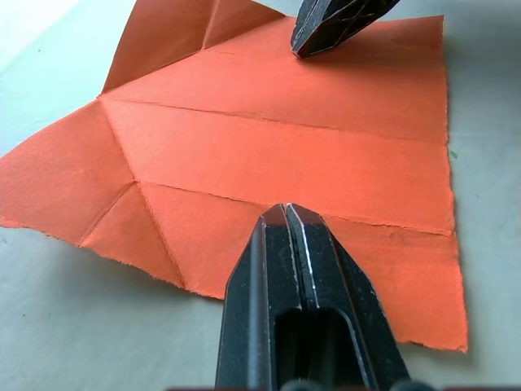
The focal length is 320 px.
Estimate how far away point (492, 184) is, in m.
0.107
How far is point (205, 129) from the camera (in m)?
0.124
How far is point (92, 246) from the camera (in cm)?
9.0
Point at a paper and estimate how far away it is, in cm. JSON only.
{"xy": [210, 128], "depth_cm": 12.4}
